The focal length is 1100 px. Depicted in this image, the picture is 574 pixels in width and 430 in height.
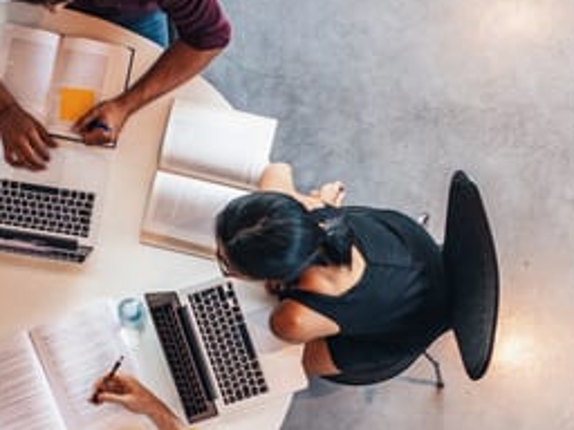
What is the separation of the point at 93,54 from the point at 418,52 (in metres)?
1.29

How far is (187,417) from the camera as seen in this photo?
2.39 meters

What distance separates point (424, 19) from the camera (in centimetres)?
345

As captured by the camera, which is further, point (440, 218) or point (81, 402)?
point (440, 218)

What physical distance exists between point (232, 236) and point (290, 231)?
0.40 feet

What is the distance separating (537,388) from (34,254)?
1.68 metres

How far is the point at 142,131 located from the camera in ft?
8.13

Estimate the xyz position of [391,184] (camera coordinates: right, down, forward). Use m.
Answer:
(0.32, -0.09, 3.39)

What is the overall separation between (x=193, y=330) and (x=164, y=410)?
0.61ft

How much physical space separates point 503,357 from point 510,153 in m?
0.63

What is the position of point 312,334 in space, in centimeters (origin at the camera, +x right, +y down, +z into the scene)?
(5, 26, 239)

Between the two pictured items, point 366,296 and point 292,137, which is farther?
point 292,137

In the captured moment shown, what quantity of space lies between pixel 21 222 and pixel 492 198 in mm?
1572

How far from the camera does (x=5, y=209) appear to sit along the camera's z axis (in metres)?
2.43

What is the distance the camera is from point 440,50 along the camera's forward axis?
11.3 feet

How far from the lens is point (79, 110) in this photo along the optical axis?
8.07ft

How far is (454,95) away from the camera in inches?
135

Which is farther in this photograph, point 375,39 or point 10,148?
point 375,39

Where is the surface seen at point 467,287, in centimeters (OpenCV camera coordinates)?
(39, 16, 242)

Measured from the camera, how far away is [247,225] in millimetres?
2151

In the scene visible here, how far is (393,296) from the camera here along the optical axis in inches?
95.9
